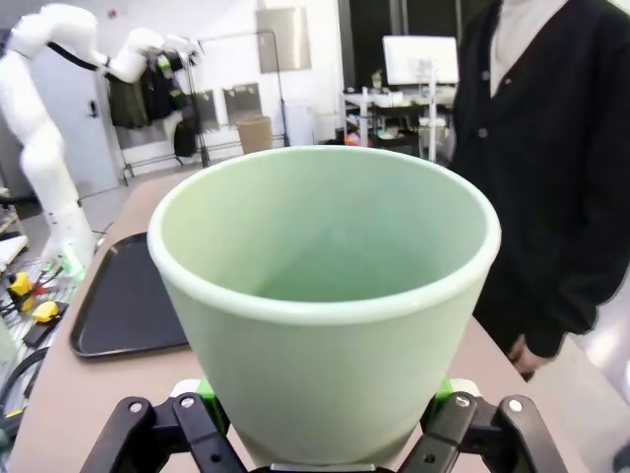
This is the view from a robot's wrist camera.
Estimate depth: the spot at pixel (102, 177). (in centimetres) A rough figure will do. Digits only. 365
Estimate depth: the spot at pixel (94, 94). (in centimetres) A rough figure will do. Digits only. 318
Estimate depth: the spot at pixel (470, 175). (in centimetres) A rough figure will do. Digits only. 58
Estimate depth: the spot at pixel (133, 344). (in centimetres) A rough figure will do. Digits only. 42
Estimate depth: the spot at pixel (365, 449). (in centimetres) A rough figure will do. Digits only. 8
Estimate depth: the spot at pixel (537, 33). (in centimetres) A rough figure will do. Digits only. 38
